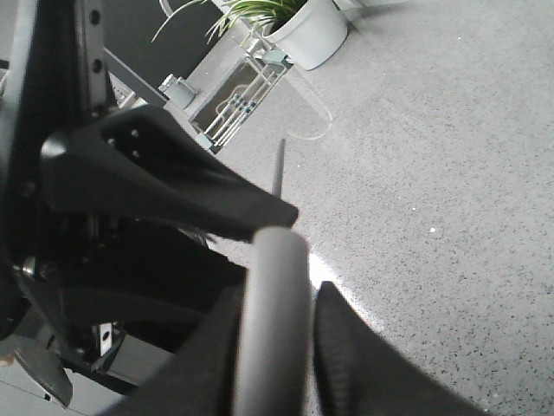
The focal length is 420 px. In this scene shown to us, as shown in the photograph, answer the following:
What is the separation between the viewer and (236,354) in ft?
0.294

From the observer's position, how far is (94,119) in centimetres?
14.3

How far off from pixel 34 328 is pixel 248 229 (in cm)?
30.5

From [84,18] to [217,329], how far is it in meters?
0.100

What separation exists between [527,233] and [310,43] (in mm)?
734

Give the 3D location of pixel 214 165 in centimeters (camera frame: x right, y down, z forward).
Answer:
(-2.5, -1.2, 15.7)

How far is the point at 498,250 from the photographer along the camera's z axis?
1.313 ft

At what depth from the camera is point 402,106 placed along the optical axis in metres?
0.662

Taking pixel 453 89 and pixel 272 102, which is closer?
pixel 453 89

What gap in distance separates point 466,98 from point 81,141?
0.540 m

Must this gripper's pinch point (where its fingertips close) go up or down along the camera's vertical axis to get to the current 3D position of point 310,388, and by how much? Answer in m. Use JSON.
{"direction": "down", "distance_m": 0.138}

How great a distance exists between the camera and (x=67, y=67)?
12.9cm

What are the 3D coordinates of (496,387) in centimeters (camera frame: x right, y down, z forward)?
(16.7, 14.6, 33.1)

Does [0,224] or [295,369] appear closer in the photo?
[295,369]

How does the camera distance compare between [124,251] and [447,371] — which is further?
[447,371]

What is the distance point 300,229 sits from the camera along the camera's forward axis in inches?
25.64

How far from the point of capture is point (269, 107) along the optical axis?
1093 millimetres

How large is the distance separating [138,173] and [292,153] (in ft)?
2.303

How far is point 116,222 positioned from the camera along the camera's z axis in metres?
0.163

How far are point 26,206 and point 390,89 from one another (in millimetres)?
660

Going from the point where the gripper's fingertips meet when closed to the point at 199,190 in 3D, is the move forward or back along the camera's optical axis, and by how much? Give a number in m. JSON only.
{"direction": "forward", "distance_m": 0.029}

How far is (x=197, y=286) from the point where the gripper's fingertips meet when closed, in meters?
0.060

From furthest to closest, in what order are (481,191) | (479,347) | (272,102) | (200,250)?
1. (272,102)
2. (481,191)
3. (479,347)
4. (200,250)

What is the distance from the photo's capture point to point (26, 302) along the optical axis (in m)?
0.324

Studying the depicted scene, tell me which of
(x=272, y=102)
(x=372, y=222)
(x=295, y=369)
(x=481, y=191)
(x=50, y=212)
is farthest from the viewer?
(x=272, y=102)

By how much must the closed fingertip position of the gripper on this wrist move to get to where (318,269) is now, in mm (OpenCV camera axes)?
(50, 62, 446)

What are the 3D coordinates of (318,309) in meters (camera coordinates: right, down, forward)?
(0.009, 0.025, 0.097)
